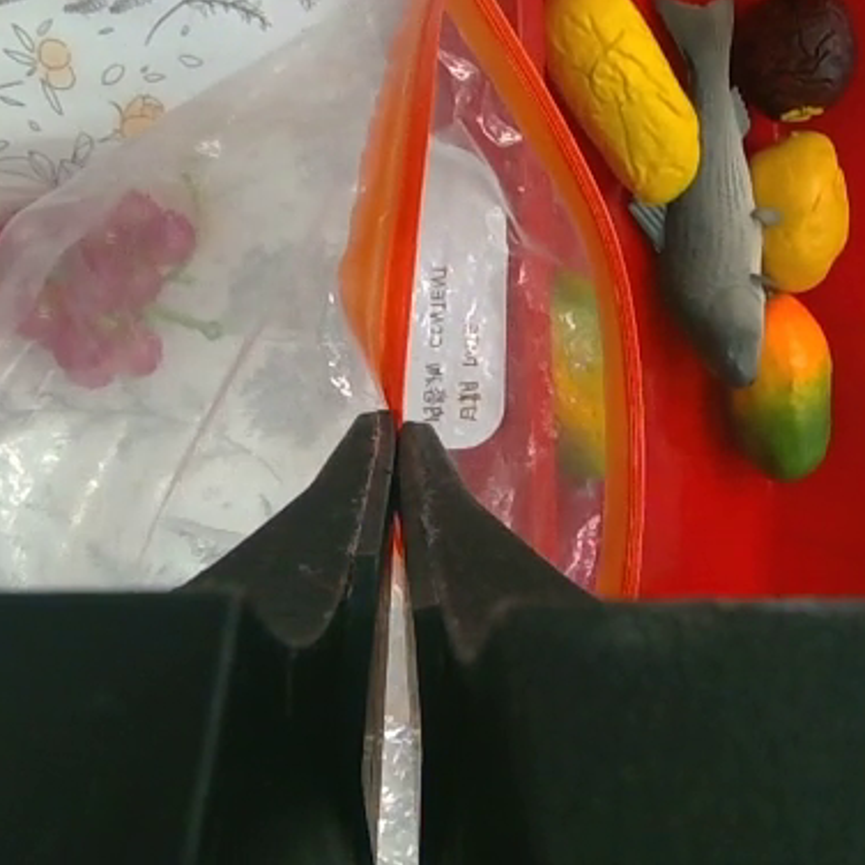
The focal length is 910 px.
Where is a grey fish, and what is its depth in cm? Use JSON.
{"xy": [705, 235], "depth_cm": 47.1}
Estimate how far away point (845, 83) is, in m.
0.479
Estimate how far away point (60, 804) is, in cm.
2.8
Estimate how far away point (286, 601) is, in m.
0.074
